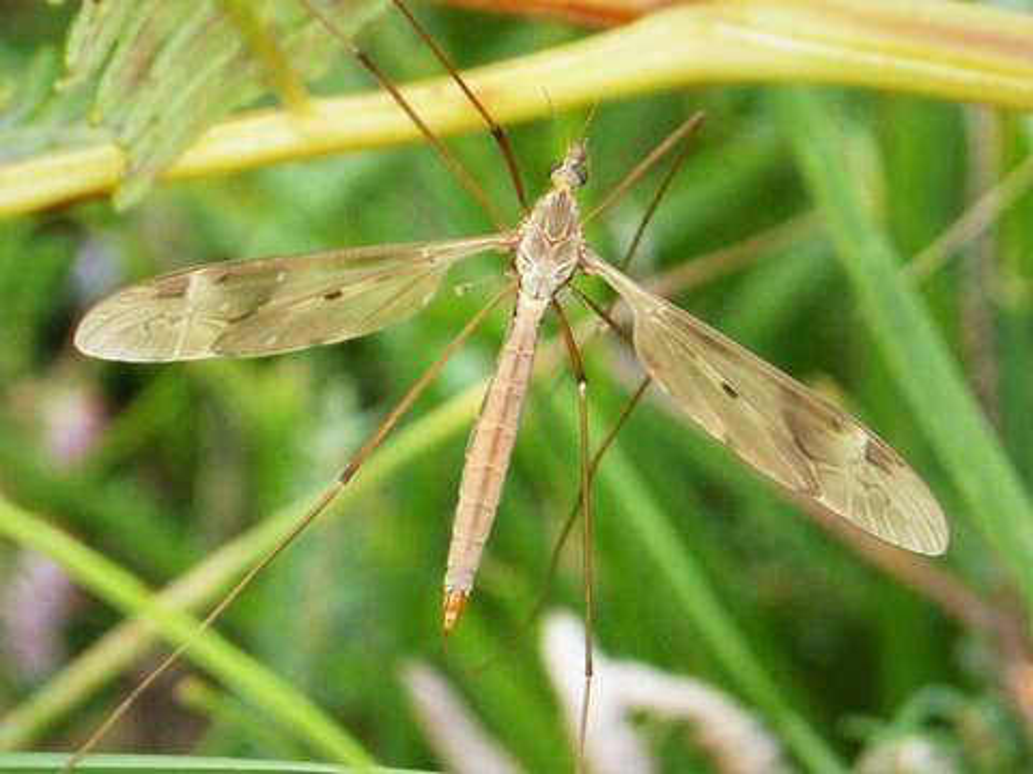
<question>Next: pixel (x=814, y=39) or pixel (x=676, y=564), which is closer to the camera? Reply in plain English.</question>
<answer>Closer: pixel (x=814, y=39)</answer>
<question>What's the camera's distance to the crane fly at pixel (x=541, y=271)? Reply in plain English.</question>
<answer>The camera is 16 cm from the crane fly at pixel (x=541, y=271).</answer>
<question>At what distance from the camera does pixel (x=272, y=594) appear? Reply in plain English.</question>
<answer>I'd estimate 19 cm.</answer>
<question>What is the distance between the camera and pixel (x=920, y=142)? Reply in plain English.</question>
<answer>Close to 20 cm.</answer>
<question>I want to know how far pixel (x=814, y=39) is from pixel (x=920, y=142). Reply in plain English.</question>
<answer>Looks like 6 cm.</answer>
